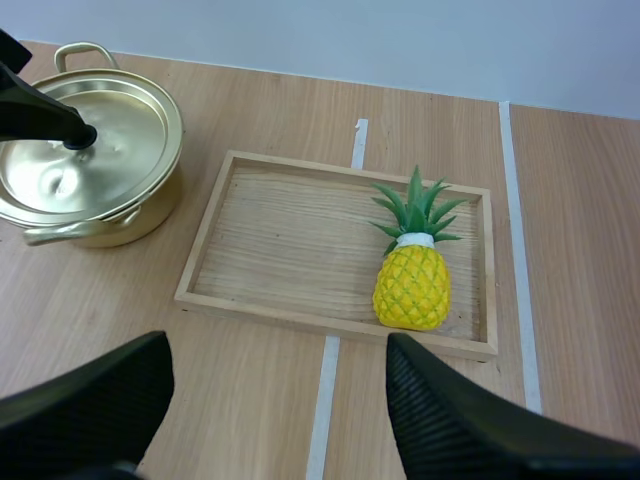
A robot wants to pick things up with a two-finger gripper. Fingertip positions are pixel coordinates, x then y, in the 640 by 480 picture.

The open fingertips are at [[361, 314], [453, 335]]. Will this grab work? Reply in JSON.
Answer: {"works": false, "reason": "off_balance"}

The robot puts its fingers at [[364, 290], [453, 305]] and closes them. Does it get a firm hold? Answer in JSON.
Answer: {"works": true}

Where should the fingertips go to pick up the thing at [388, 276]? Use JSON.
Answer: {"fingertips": [[360, 263], [461, 280]]}

